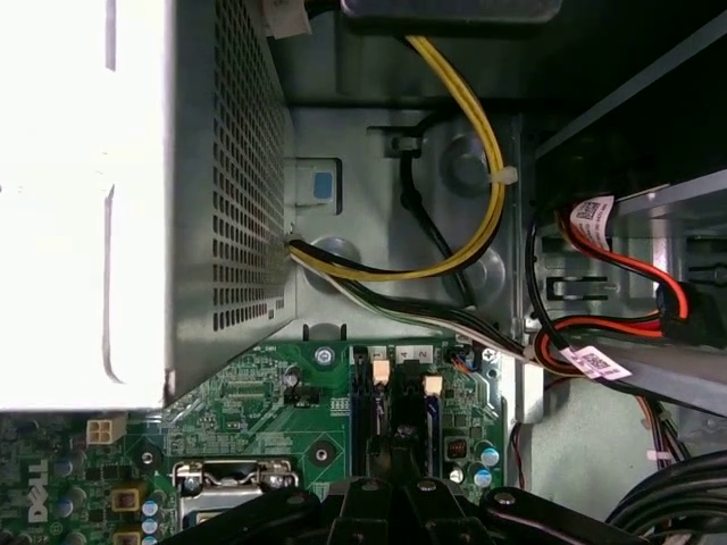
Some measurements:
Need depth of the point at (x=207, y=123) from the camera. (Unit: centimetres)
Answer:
7.3
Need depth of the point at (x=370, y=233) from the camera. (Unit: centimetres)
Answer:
21.2
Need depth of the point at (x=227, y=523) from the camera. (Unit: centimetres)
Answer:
8.4
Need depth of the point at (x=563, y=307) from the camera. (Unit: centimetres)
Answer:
20.9
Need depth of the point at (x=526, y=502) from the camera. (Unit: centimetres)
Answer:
9.9
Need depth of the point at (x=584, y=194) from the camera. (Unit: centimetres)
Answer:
14.8
